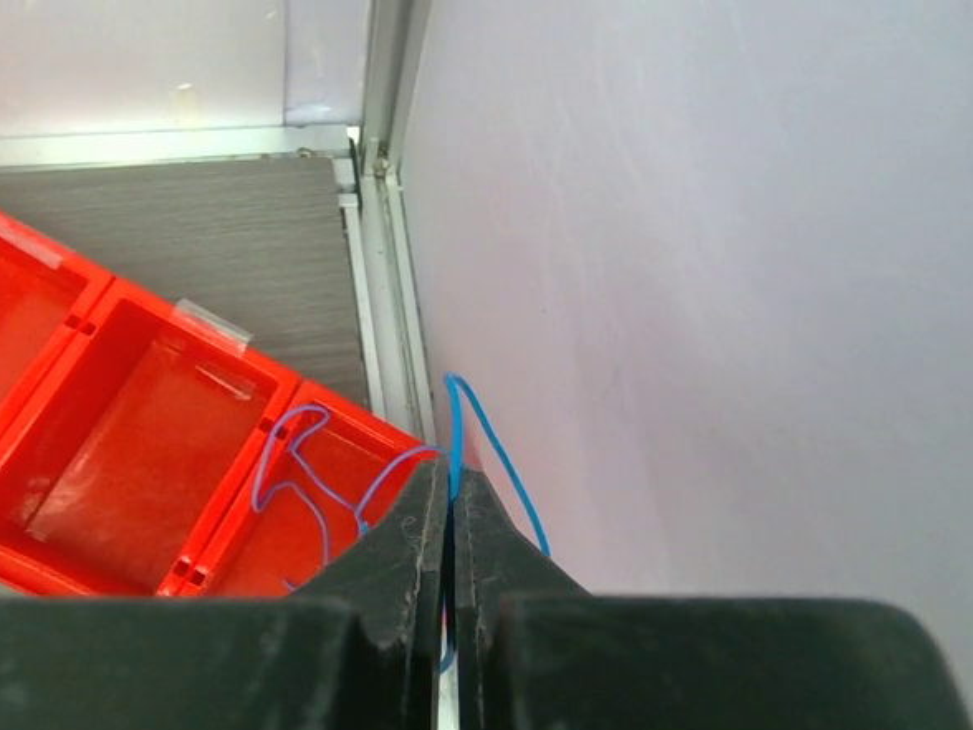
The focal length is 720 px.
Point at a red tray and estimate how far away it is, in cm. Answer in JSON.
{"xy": [106, 480], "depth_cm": 45.0}
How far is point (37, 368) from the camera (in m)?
0.386
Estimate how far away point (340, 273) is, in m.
0.514
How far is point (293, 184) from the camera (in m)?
0.523
